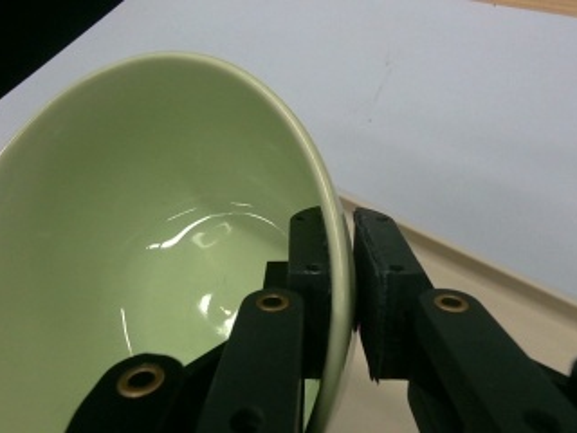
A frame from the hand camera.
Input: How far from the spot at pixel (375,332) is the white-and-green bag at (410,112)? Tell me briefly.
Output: I can't spot any white-and-green bag.
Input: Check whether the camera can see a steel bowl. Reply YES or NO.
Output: NO
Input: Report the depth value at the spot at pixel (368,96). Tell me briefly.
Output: It's roughly 11.7 inches from the lens.
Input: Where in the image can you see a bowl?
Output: (141,262)
